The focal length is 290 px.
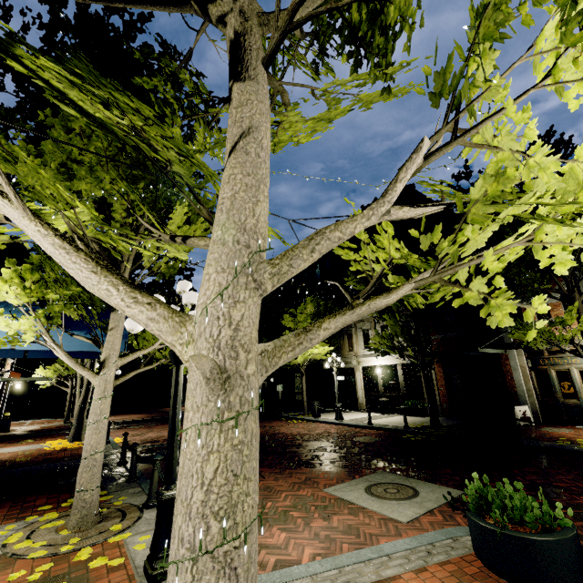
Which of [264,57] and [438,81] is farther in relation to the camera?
[264,57]

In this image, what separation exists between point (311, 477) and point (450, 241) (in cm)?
736

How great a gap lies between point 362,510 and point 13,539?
5.53 m

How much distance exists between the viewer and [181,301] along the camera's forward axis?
14.7 feet

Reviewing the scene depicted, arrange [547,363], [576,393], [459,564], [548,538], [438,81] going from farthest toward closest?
[547,363]
[576,393]
[459,564]
[548,538]
[438,81]

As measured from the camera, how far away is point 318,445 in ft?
35.0

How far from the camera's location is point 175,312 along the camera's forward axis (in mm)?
1312

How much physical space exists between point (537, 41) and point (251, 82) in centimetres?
153

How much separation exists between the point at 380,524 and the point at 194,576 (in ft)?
16.6

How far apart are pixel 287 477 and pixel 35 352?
282 inches

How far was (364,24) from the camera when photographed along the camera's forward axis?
7.68ft

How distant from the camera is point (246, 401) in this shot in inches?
46.0

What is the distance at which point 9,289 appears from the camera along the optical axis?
13.9 ft

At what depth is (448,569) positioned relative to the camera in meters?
3.37

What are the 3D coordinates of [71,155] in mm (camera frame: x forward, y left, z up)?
(5000, 3773, 2336)

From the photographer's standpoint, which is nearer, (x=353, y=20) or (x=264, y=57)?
(x=264, y=57)

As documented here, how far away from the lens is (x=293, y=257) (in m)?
1.38

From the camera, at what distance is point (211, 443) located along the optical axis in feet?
3.54

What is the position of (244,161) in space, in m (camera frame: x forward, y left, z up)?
(1.57, 0.25, 0.70)

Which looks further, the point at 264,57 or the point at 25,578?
the point at 25,578

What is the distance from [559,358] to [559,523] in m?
12.6

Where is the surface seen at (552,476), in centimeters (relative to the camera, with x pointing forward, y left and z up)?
(657, -588, -418)

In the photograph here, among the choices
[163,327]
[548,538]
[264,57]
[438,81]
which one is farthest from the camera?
[548,538]
